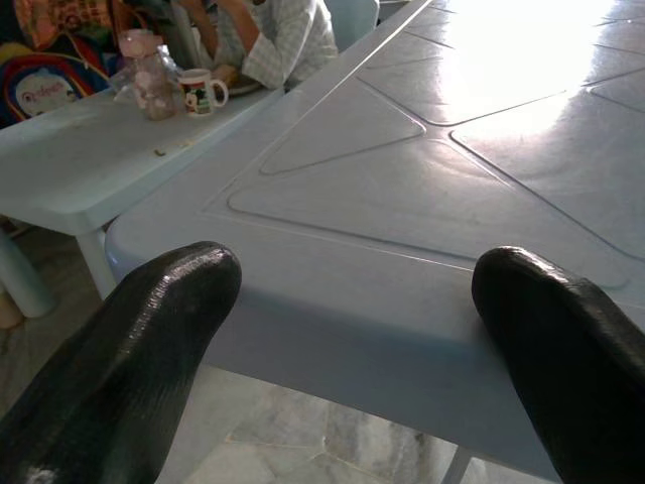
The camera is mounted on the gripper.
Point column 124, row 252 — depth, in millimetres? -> around 121 mm
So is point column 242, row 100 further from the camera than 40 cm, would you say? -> yes
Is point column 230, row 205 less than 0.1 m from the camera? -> no
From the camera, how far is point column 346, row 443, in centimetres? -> around 83 cm
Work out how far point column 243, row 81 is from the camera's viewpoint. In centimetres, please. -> around 104 cm
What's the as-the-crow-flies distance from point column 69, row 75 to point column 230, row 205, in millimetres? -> around 1283 mm
